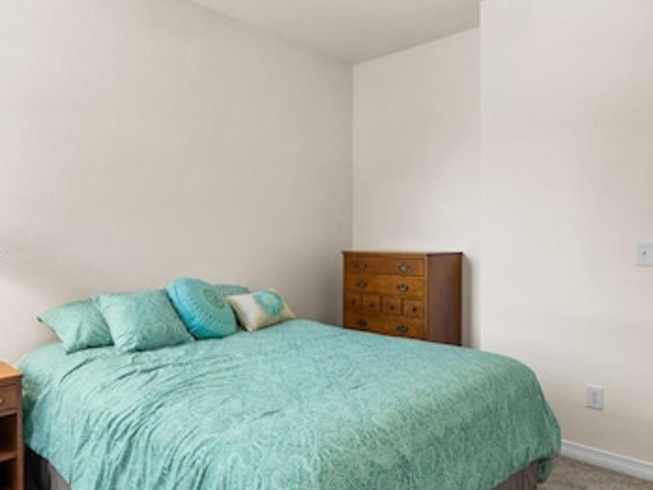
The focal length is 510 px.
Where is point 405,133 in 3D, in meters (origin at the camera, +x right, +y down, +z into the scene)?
(0.66, -0.93, 4.25)

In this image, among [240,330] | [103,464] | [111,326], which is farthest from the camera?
[240,330]

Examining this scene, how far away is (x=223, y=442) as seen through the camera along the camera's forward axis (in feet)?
4.89

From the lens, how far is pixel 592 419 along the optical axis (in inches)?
114

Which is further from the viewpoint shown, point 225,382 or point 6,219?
point 6,219

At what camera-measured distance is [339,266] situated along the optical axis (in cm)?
454

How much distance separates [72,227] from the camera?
2.92m

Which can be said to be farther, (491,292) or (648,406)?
(491,292)

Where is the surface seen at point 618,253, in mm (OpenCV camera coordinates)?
(1613, 46, 2790)

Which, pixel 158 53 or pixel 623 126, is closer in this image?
pixel 623 126

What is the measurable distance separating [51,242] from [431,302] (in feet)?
7.78

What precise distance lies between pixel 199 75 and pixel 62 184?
1192 mm

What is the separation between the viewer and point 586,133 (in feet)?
9.51

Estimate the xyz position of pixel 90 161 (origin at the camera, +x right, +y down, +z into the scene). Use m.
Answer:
(-1.35, -0.48, 3.00)

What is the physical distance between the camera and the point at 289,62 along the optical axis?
4.10 metres

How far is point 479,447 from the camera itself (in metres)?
1.85

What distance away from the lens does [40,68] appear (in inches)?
110

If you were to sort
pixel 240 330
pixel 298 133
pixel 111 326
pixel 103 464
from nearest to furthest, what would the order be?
pixel 103 464
pixel 111 326
pixel 240 330
pixel 298 133

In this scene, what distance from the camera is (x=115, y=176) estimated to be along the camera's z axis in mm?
3113

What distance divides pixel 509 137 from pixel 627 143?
0.68m

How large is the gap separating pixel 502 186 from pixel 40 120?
8.87 ft

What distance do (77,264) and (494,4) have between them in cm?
300

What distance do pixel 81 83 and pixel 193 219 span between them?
1046 mm
